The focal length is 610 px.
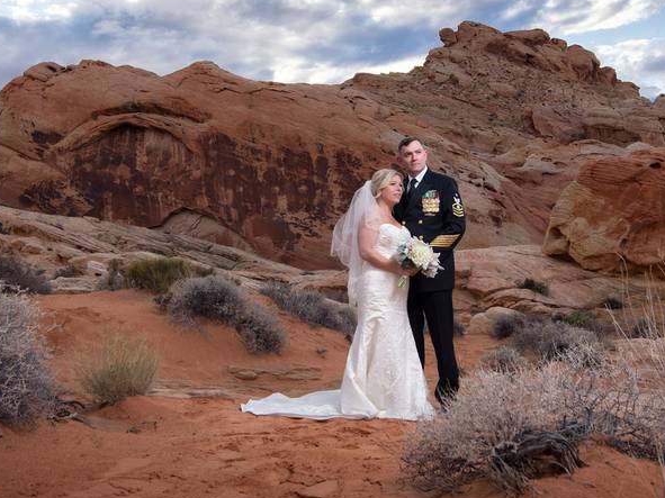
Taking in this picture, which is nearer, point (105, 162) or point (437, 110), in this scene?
point (105, 162)

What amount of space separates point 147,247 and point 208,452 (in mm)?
16302

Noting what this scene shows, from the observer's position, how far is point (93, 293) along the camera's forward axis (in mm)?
10049

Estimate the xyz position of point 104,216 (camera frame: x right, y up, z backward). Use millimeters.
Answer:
(-8612, 1257, -22984)

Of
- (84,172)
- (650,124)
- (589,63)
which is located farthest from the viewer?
(589,63)

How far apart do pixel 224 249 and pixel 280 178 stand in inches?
163

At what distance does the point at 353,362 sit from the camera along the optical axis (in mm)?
5654

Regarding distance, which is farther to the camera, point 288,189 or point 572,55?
point 572,55

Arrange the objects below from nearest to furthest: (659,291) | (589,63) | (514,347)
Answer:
(514,347) < (659,291) < (589,63)

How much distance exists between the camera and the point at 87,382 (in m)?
5.35

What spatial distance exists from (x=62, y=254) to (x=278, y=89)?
12915mm

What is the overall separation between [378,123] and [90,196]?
1230cm

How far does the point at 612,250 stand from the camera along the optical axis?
51.9 ft

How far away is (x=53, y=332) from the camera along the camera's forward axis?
7829mm

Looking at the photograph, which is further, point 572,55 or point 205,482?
point 572,55

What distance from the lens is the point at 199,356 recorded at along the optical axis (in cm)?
853

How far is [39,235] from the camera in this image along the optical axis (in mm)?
17075

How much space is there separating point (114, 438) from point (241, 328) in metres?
5.10

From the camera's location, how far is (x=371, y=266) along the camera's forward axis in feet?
18.5

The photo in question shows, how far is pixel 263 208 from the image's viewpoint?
24.1m

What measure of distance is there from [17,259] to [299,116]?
49.7ft

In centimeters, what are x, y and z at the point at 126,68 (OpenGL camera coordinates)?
(-863, 762, -2518)

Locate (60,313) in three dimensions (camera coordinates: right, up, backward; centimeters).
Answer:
(-365, -85, -827)
